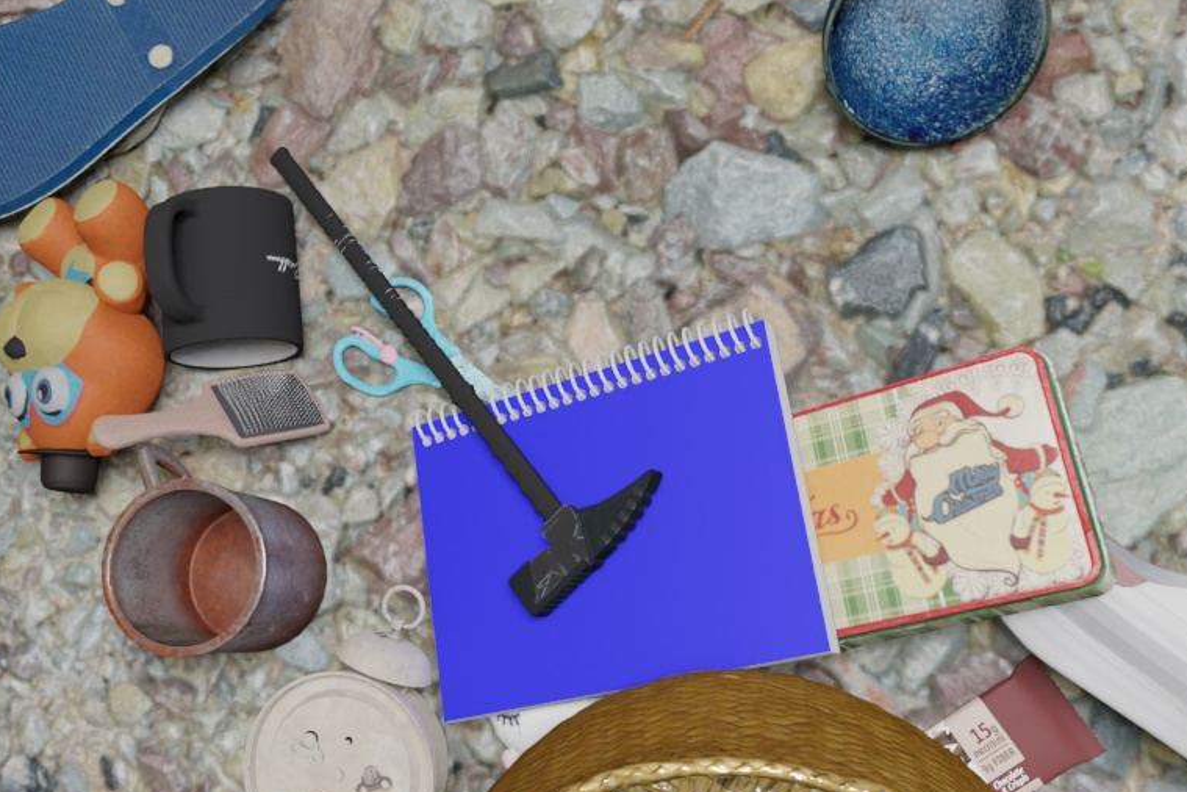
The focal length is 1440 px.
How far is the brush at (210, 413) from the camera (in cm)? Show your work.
Opposite edges: (90, 435), (316, 398)
Physical size parallel to the image plane ≈ 12.5 cm
Apparent size = √((316 − 90)² + (435 − 398)²) = 229 px
Distance from the camera = focal length × physical size ÷ apparent size = 1440 × 12.5 ÷ 229 = 78.6 cm
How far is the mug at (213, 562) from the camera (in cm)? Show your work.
Opposite edges: (101, 562), (326, 561)
Physical size parallel to the image plane ≈ 12.2 cm
Apparent size = √((326 − 101)² + (562 − 561)²) = 225 px
Distance from the camera = focal length × physical size ÷ apparent size = 1440 × 12.2 ÷ 225 = 78.1 cm
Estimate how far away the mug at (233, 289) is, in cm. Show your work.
Opposite edges: (222, 186), (222, 369)
Physical size parallel to the image plane ≈ 10.2 cm
Apparent size = 369 − 186 = 183 px
Distance from the camera = focal length × physical size ÷ apparent size = 1440 × 10.2 ÷ 183 = 80.3 cm
